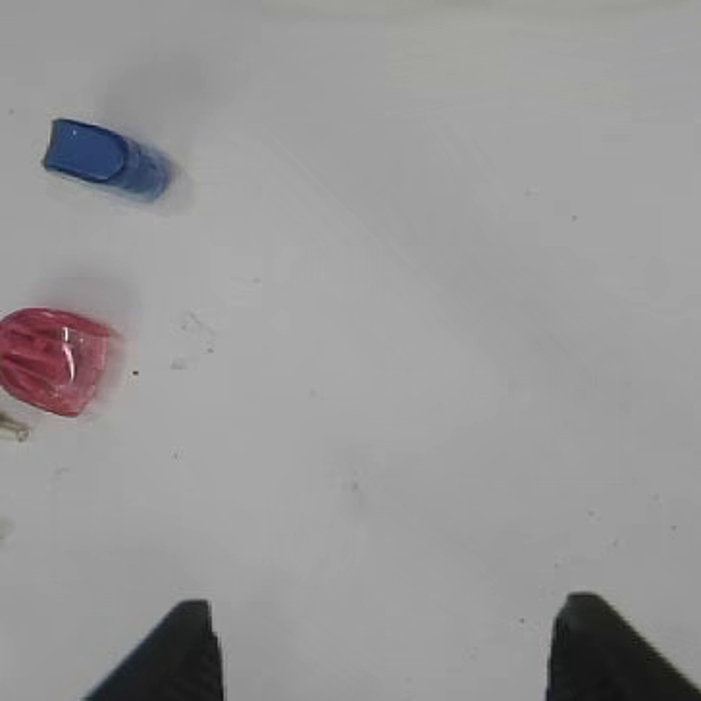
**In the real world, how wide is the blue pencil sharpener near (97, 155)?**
18mm.

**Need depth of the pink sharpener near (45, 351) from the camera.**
353mm.

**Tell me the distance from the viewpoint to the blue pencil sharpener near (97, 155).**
325mm.

